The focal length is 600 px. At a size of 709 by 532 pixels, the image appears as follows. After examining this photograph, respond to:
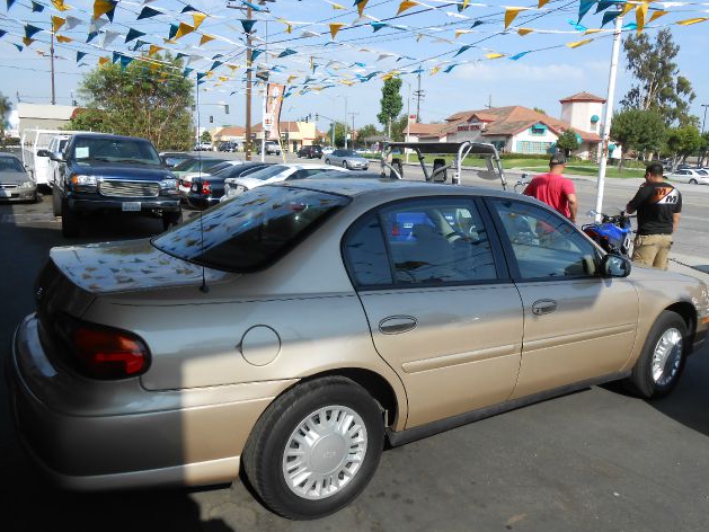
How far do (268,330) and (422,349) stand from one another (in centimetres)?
82

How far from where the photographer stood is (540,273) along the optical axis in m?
3.63

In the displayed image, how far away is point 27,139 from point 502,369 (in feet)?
80.0

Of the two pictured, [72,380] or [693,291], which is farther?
[693,291]

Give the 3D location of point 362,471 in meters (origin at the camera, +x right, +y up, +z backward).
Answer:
(0.04, -1.00, -2.94)

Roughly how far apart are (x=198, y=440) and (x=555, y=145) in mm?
66493

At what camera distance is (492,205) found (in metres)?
3.56

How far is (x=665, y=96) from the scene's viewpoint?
76469 millimetres

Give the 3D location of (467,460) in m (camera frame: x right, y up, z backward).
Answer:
(0.65, -1.12, -3.47)

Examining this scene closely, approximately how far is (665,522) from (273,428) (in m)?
2.00

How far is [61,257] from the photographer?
315 centimetres

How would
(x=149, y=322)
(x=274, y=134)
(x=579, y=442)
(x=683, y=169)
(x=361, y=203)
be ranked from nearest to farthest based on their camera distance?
(x=149, y=322), (x=361, y=203), (x=579, y=442), (x=274, y=134), (x=683, y=169)

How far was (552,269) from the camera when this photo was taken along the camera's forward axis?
12.2 feet

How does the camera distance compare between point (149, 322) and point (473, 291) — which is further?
point (473, 291)

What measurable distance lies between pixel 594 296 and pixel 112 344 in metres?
2.83

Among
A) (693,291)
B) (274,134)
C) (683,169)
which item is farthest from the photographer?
(683,169)

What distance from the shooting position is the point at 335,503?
287cm

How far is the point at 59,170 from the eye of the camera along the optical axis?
10897mm

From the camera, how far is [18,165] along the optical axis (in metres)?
16.6

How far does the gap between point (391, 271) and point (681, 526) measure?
1884 millimetres

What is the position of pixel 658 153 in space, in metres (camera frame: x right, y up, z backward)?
(35.47, 13.07, -70.20)

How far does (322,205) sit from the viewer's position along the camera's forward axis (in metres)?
3.16

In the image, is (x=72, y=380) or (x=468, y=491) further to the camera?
(x=468, y=491)
